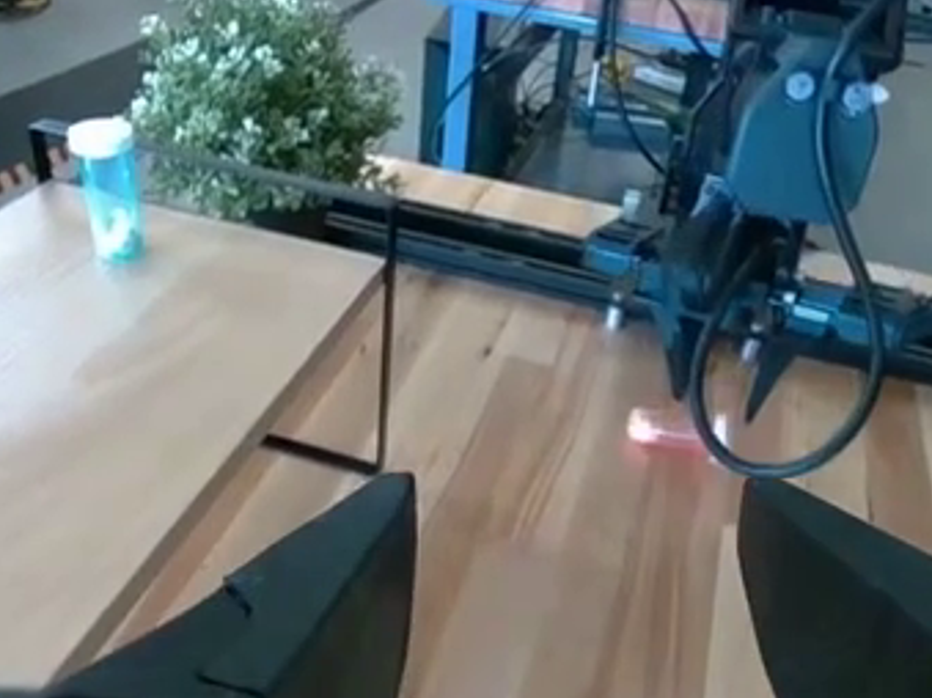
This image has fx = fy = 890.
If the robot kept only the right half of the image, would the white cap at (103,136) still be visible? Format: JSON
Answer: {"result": "no"}
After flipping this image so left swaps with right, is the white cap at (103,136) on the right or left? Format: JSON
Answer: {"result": "right"}
